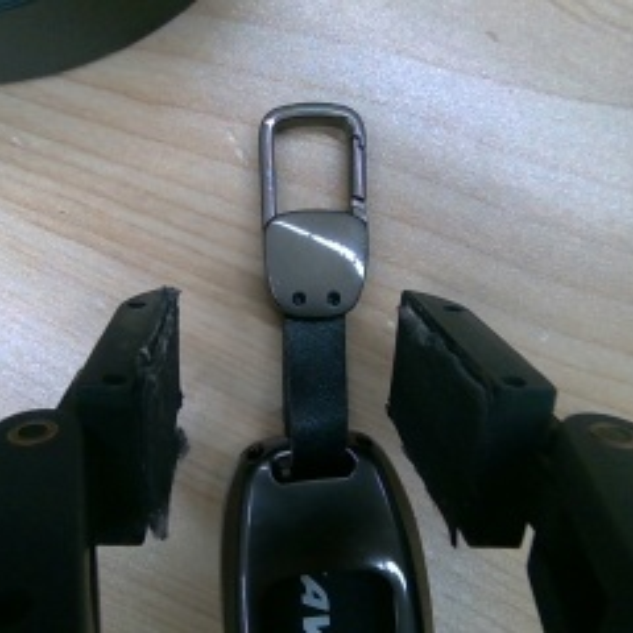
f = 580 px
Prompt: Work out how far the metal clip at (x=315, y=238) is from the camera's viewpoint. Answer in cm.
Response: 9.8 cm.

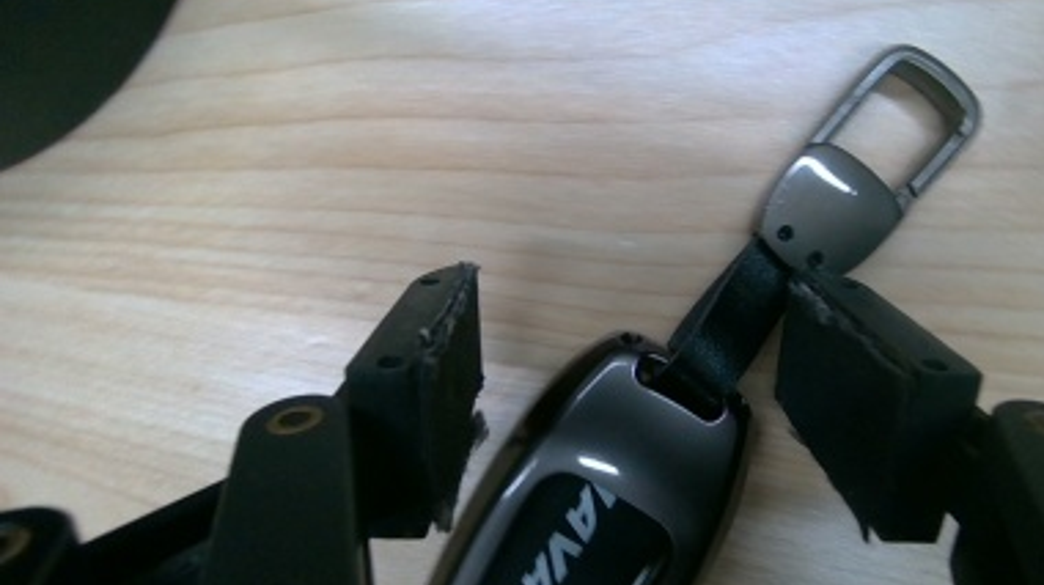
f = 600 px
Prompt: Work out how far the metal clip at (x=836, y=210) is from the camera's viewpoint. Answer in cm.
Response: 9.0 cm.

